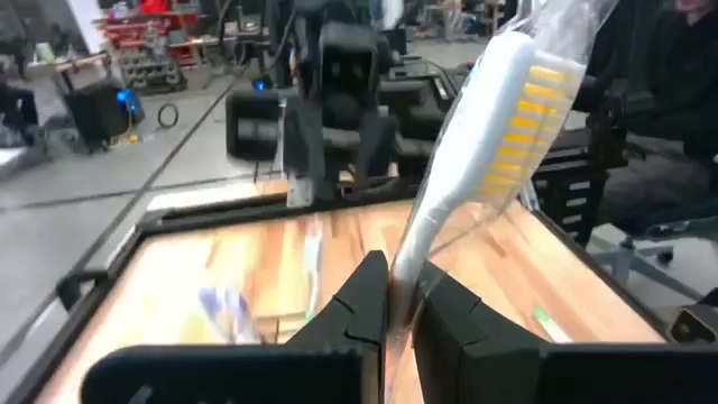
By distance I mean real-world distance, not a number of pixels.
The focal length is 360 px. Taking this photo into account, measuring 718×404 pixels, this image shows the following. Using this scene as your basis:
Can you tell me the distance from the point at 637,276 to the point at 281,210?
1.523 metres

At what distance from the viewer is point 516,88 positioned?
0.265ft

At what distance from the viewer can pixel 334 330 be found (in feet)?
0.204

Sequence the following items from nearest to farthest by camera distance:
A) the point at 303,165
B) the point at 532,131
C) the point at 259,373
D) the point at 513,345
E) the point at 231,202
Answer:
the point at 259,373 < the point at 513,345 < the point at 532,131 < the point at 303,165 < the point at 231,202

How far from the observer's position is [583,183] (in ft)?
2.429

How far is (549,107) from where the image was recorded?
0.085 m

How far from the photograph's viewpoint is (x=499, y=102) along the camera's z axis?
81 millimetres

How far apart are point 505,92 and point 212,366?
0.252ft

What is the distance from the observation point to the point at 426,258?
0.293 ft

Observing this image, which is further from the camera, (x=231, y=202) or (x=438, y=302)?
(x=231, y=202)

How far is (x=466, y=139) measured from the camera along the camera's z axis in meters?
0.085

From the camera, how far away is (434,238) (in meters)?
0.088

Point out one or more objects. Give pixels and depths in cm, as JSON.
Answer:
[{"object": "yellow-bristled toothbrush", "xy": [494, 135], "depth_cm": 8.3}]

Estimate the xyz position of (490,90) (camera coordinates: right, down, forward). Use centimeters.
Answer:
(2.9, -2.6, 8.2)

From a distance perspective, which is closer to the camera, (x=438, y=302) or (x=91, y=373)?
(x=91, y=373)

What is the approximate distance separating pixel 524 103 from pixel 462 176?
21mm

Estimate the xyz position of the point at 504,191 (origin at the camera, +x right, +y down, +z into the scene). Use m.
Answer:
(0.035, -0.003, 0.090)
